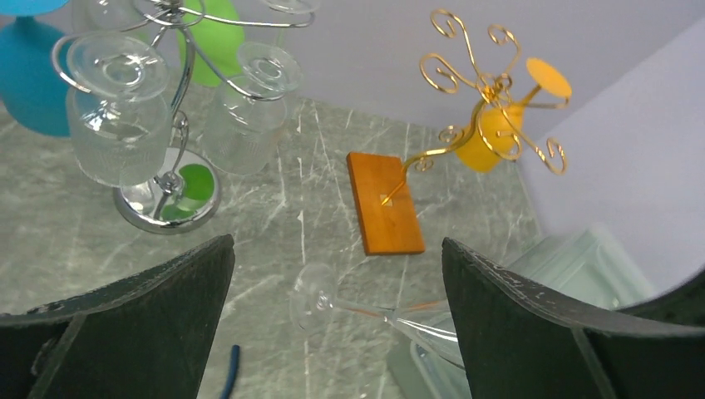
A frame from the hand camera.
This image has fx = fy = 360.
(1) The spot at pixel (x=546, y=351) vs the spot at pixel (x=208, y=39): is the first one nearer the camera? (yes/no)
Solution: Yes
(2) Length of the straight line joining the spot at pixel (x=264, y=210) and the spot at pixel (x=546, y=351)? A rough figure will do.
Solution: 566 mm
(3) Does the spot at pixel (x=475, y=329) fall at a range of less than 52 mm from the camera? (yes/no)
Solution: No
(4) depth of the spot at pixel (x=144, y=128)
A rough figure will do.
Solution: 269 mm
(5) distance from camera to the spot at pixel (x=264, y=210)? A rough figure will do.
Solution: 605 mm
(6) Determine the additional camera distance of the spot at pixel (x=446, y=97) over the spot at pixel (x=41, y=31). A rough figure will do.
Solution: 537 mm
(7) Can you estimate how far the spot at pixel (x=208, y=39) is from the spot at pixel (x=144, y=128)? A rough figure will do.
Solution: 186 mm
(8) Measure the spot at pixel (x=41, y=31) to the spot at pixel (x=446, y=97), straight line. A rough figure will do.
Solution: 716 mm
